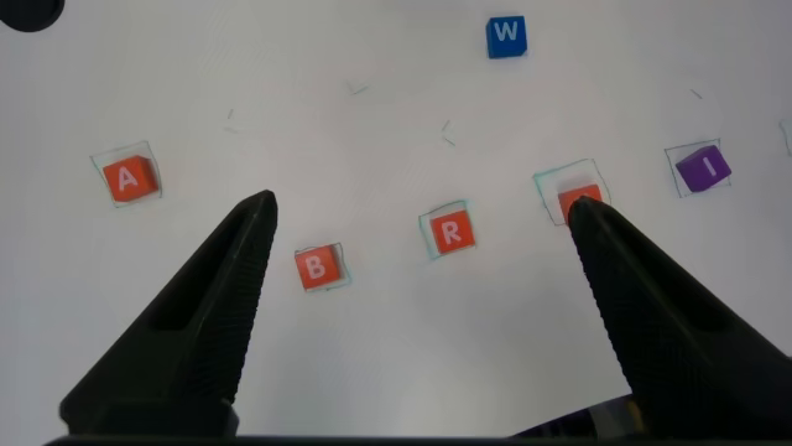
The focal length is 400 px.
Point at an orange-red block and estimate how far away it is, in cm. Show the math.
Location: (130, 175)
Endpoints: (125, 159), (137, 198)
Apparent size = √((137 - 125)² + (198 - 159)²) = 41 px
True size ≈ 3.3 cm
Depth = focal length · true size / apparent size = 400 · 3.3 / 41 = 32.2 cm
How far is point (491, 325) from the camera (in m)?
0.34
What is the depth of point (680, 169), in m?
0.35
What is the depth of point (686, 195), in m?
0.35
